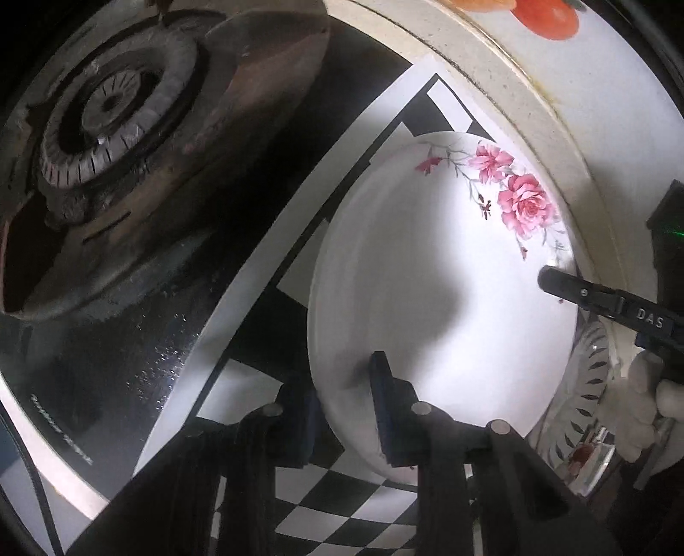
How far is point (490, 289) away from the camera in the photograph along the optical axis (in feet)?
0.544

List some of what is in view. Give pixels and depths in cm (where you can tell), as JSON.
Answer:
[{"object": "floral plate", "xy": [432, 300], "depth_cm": 15.6}, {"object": "stove burner", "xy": [111, 107]}]

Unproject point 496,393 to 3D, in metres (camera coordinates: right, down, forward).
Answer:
(0.110, 0.076, 0.155)

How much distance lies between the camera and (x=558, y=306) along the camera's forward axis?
0.165m

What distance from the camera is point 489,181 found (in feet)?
0.514

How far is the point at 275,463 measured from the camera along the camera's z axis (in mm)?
66

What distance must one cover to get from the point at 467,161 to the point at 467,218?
1.59 inches

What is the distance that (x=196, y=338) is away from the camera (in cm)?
11.5

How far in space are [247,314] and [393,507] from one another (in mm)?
196

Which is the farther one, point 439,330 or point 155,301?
point 439,330

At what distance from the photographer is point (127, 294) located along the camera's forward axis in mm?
100

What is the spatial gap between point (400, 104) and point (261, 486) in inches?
8.57

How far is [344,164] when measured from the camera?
13.8 cm

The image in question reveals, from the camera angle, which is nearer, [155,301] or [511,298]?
[155,301]

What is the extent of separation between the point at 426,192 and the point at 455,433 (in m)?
0.132

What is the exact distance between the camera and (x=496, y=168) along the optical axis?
0.503ft

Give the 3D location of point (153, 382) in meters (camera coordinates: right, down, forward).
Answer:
(-0.100, 0.050, 0.106)
